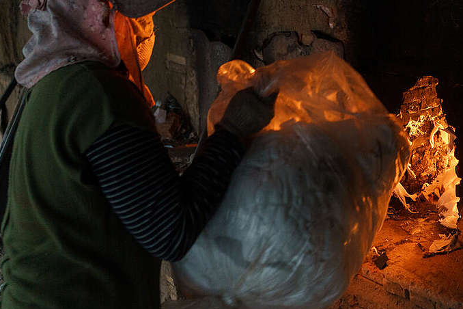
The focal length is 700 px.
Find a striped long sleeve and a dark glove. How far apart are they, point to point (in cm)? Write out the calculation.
Striped long sleeve: pixel (162, 186), depth ≈ 102.2 cm
Dark glove: pixel (248, 113), depth ≈ 118.6 cm
Gap across the image ≈ 15.9 cm
Depth gap = 118.6 − 102.2 = 16.4 cm
Straight-line distance = √(gap across the image² + depth gap²) = √(15.9² + 16.4²) = 22.8 cm
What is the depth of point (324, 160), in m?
1.201
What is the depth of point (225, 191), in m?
1.141
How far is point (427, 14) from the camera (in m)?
1.727
